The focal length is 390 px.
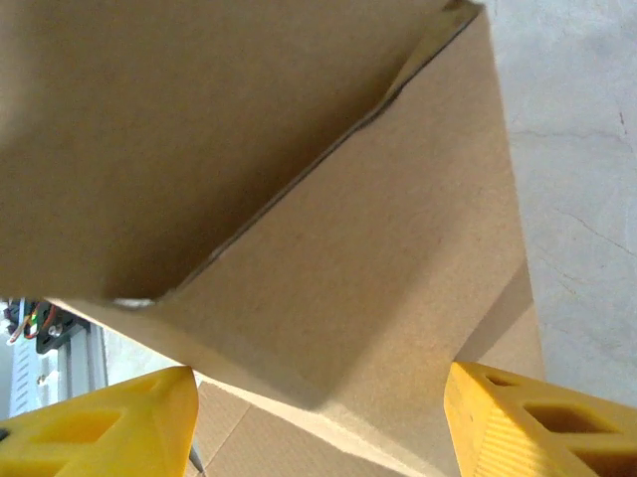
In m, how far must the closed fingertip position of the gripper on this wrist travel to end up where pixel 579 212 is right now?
0.219

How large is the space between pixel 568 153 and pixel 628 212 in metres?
0.052

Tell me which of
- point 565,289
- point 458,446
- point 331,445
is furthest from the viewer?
point 331,445

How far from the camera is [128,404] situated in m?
0.072

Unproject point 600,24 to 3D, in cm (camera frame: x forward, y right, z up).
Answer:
(28.0, 20.7, 15.6)

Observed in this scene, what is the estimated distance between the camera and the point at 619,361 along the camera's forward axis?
0.641ft

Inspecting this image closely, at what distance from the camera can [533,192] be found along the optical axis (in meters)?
0.251

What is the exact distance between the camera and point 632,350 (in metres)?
0.195

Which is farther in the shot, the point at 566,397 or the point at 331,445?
the point at 331,445

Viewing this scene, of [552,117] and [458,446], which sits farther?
[552,117]

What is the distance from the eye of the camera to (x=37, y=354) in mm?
427

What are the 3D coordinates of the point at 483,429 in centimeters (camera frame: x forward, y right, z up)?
(7.3, 3.2, -3.6)

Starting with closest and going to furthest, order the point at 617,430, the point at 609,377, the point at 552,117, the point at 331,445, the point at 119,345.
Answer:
the point at 617,430
the point at 609,377
the point at 331,445
the point at 552,117
the point at 119,345

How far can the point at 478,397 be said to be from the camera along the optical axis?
0.247 feet

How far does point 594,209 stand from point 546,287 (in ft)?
0.185

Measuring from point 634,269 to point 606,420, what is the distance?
0.192 metres

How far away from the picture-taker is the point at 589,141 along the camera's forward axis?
0.815 ft

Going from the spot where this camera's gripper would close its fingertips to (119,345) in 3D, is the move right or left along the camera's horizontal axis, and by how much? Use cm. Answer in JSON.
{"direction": "left", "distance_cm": 18.7}

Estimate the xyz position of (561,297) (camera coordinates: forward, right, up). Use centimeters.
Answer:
(21.9, 14.0, -3.3)

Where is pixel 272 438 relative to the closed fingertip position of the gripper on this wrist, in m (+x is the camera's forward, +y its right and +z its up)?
(0.167, -0.029, -0.098)

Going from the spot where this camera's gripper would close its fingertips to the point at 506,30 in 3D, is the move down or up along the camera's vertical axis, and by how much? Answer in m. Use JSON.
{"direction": "up", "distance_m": 0.207}

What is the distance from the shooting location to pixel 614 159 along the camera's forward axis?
237mm

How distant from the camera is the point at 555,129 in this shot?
10.33 inches

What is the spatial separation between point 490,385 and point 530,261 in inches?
7.29

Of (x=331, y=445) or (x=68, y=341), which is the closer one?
(x=331, y=445)

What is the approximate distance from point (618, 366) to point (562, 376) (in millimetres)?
25

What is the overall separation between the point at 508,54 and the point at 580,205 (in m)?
0.146
